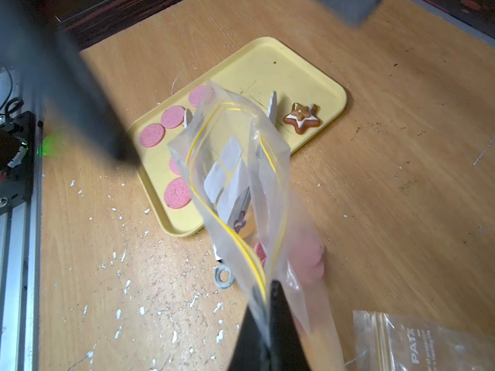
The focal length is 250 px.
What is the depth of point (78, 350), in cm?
27.5
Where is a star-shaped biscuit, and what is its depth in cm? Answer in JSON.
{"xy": [301, 116], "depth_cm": 35.0}
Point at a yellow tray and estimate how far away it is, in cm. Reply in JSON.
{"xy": [266, 62], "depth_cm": 44.2}
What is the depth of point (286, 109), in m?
0.382
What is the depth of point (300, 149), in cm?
34.4
